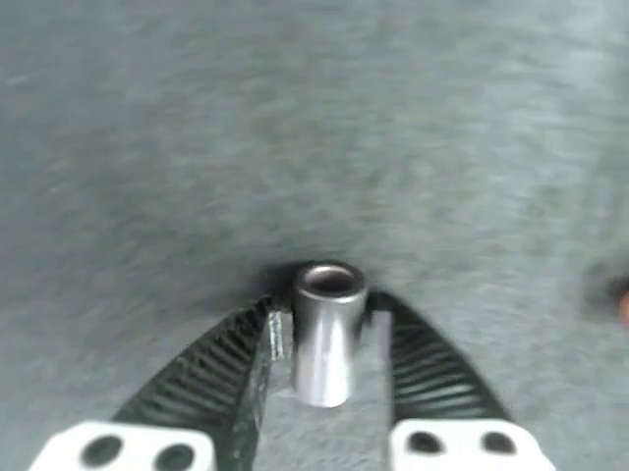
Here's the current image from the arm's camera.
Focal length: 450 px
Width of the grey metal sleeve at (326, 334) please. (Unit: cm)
roughly 1.8 centimeters
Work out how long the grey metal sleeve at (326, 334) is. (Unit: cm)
roughly 4.2 centimeters
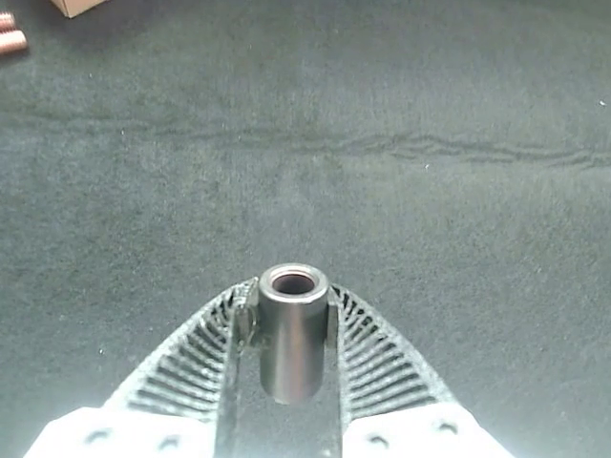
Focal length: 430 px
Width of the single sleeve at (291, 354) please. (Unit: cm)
roughly 2.1 centimeters
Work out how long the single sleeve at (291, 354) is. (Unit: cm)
roughly 4.4 centimeters
